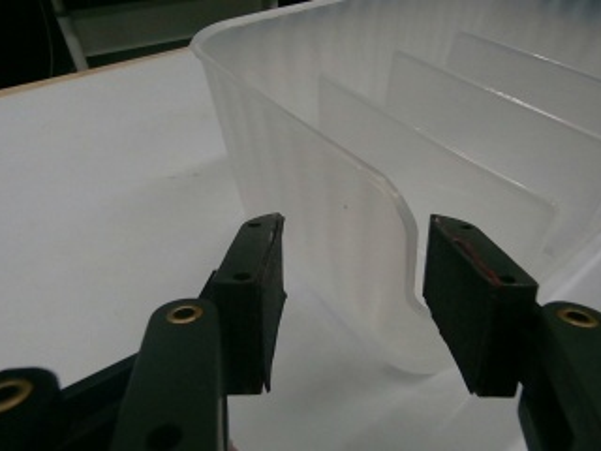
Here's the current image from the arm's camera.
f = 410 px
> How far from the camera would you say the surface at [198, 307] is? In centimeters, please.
~7.2cm
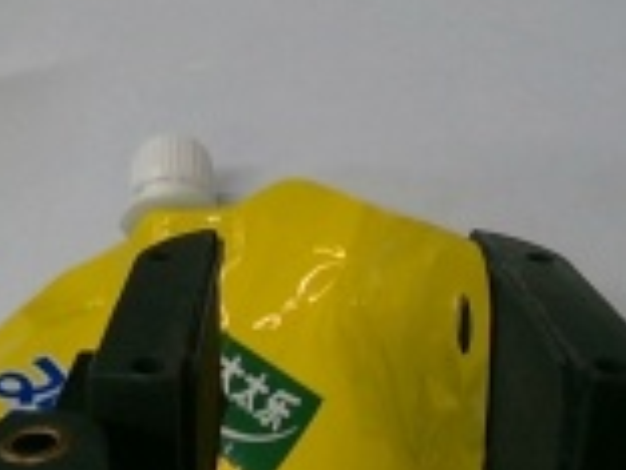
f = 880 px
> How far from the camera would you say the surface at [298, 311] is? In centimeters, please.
~15.1cm
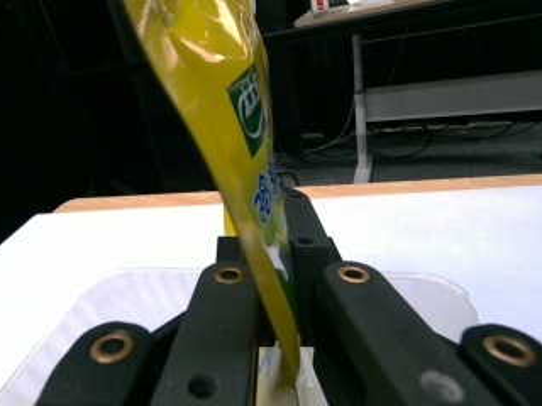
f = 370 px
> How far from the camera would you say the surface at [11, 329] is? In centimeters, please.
~34.9cm
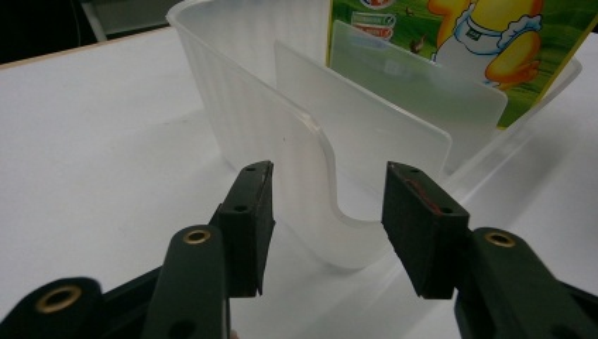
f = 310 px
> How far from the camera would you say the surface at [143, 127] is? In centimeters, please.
~23.4cm
